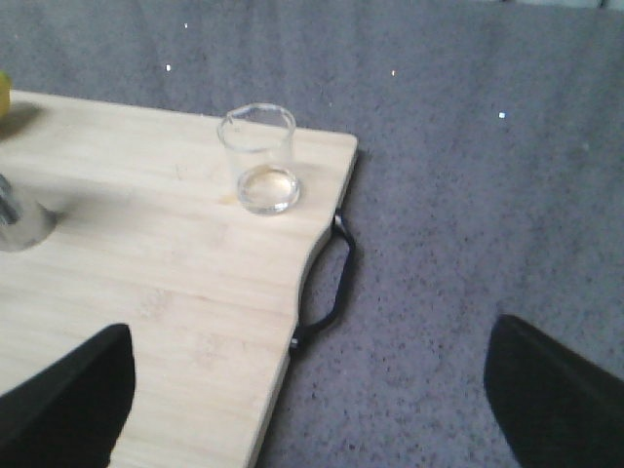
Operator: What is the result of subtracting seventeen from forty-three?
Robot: Twenty-six
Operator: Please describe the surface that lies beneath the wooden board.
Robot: It is a dark grey surface with light speckles.
Operator: find the forward offset of the black handle near (330, 278) from the fingertips along the gripper's axis
No need to be exact. Tell me briefly.
Robot: 18 cm ahead.
Operator: How far should you strafe to line up with the black handle near (330, 278)? No need to be exact. Tell me briefly.
Robot: About 1 cm to the right, I think.
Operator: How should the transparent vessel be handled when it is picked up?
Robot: Gently, with a light but secure grip
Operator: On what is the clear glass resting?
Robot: On the light wooden board
